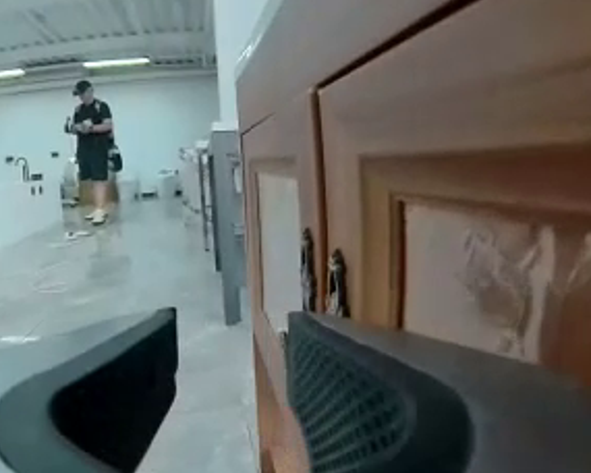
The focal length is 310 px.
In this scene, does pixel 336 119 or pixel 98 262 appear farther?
pixel 98 262

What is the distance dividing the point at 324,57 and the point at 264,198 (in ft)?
0.696

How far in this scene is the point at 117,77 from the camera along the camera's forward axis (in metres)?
4.231

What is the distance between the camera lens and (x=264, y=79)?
250 millimetres

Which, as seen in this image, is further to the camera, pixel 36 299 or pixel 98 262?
pixel 98 262

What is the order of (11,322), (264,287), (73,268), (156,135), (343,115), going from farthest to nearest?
(156,135)
(73,268)
(11,322)
(264,287)
(343,115)

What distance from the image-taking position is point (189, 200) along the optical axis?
3.323 meters

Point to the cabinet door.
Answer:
(552, 243)

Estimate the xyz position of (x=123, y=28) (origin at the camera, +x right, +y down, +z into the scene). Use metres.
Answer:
(-2.619, -3.182, 3.602)

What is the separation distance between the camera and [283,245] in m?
0.283

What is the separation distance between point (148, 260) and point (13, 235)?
1.726 metres

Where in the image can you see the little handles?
(334,279)

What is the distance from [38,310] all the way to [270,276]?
1521 mm

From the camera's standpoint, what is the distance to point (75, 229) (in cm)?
295.4

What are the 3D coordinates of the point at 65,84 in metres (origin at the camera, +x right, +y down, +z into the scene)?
(-3.898, -2.461, 3.917)

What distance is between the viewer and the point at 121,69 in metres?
4.184

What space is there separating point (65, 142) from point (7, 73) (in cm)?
168.6

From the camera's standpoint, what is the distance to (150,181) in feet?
16.282

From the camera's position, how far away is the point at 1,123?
368.2 cm
